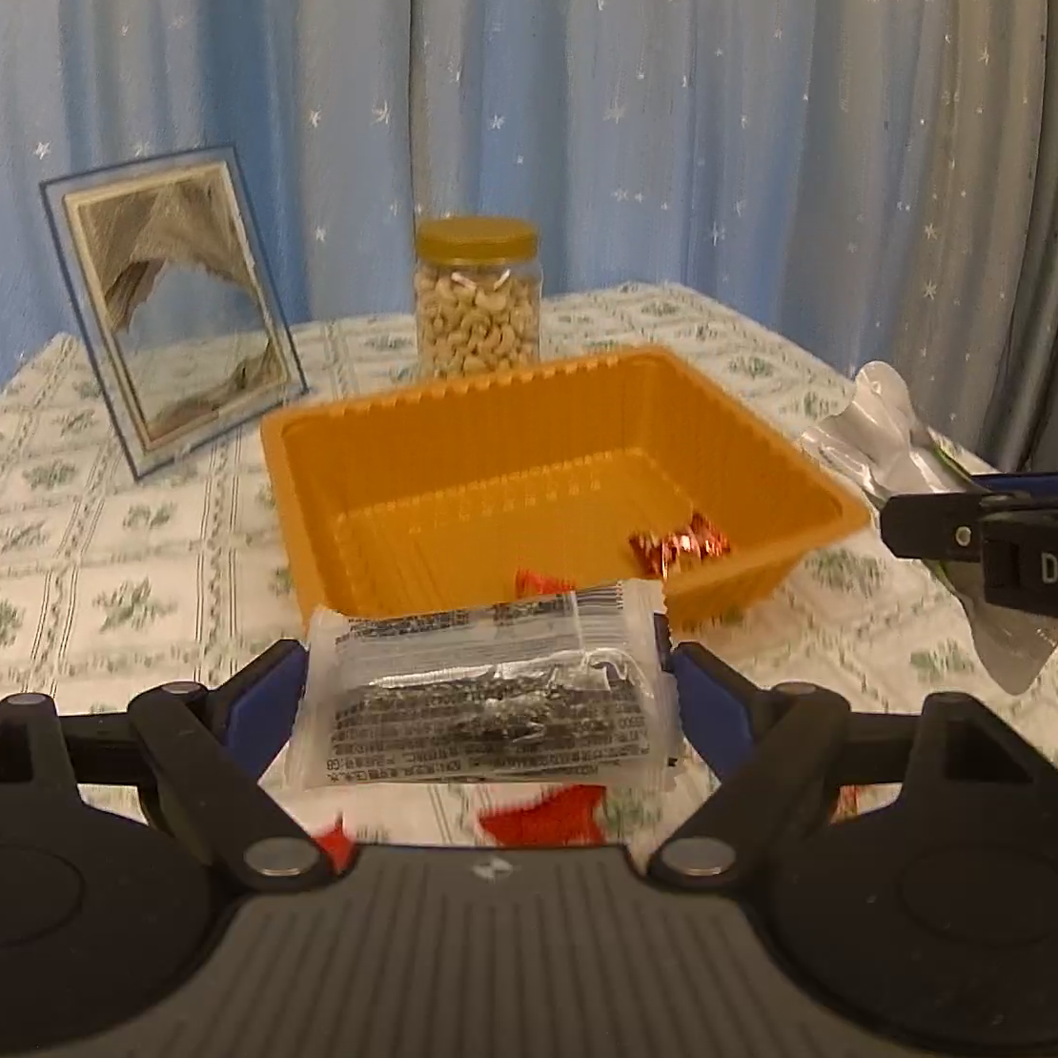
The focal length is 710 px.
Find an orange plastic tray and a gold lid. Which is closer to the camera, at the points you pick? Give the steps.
Orange plastic tray: pixel (413, 449), depth ~ 43.2 cm
Gold lid: pixel (478, 241), depth ~ 48.7 cm
Compare the depths: 43.2 < 48.7
Closer to the camera: orange plastic tray
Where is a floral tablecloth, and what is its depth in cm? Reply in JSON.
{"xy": [31, 563], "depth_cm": 38.2}
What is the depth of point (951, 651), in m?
0.314
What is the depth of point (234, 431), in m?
0.525
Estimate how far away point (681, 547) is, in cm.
38.2
